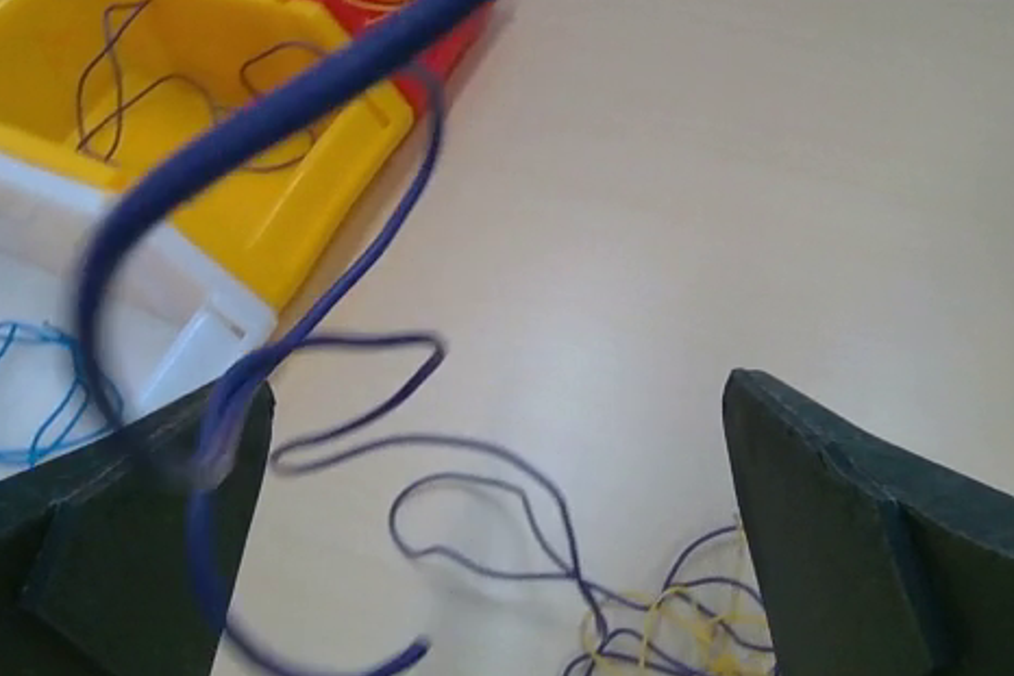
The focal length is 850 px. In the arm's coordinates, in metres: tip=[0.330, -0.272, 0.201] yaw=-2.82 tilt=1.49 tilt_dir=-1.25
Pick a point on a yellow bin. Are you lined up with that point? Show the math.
Yellow bin: at (31, 83)
Going straight down, the gripper lands at: (523, 632)
Error right in the picture: about -0.223 m
Error up in the picture: about 0.228 m
Picture right, in the arm's axes = (cos(yaw), sin(yaw)) = (cos(-2.82), sin(-2.82)) = (-0.949, -0.316)
Picture up, in the arm's axes = (-sin(yaw), cos(yaw)) = (0.316, -0.949)
Move = error right * picture right + error up * picture up = -0.223 * (-0.949, -0.316) + 0.228 * (0.316, -0.949) = (0.284, -0.146) m
Goal = tip + move = (0.330, -0.272) + (0.284, -0.146) = (0.614, -0.418) m
Distance to move = sqrt(0.284^2 + (-0.146)^2) = 0.319 m
Lined up (within 0.02 m)? 0.319 >= 0.02, so no
